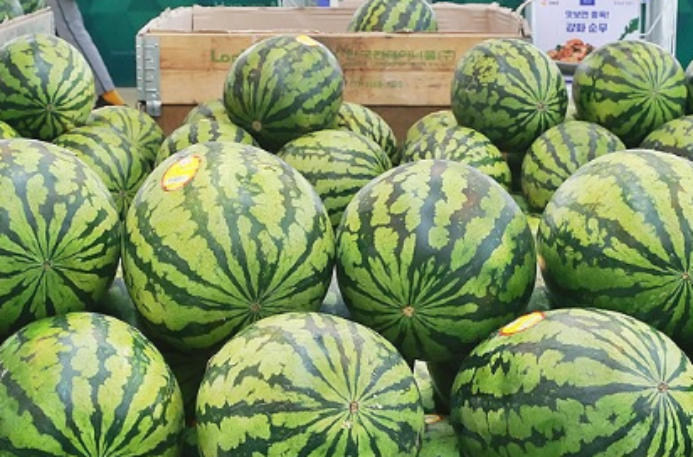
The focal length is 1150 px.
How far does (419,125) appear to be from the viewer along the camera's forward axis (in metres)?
2.51

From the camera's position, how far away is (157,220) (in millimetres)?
1573

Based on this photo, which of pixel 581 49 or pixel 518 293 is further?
pixel 581 49

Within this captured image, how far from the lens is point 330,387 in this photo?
1317 mm

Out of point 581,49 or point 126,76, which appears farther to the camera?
point 126,76

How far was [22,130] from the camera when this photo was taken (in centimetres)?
250

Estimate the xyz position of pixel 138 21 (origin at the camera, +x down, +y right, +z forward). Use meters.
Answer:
(-1.45, -1.44, 8.08)

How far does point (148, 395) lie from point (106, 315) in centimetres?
25

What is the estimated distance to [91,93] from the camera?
8.49 feet

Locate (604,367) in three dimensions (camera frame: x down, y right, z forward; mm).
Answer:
(163, 304, 1336)

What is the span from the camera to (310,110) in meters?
2.33

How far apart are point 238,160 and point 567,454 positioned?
2.05 feet

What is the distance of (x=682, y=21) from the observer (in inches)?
290

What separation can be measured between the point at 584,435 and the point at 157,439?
514 mm

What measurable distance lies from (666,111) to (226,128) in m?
0.91

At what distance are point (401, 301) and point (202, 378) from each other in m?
0.28

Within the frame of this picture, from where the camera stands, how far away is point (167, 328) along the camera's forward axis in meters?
1.55

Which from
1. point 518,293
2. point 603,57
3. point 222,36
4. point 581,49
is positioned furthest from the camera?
point 581,49

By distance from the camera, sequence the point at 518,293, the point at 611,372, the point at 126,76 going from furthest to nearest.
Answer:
the point at 126,76
the point at 518,293
the point at 611,372

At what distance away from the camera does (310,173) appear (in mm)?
2100

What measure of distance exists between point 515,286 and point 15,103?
135 cm

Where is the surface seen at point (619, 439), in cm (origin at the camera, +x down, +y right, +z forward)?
(24, 31, 131)

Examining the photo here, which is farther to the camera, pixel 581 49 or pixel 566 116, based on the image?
pixel 581 49
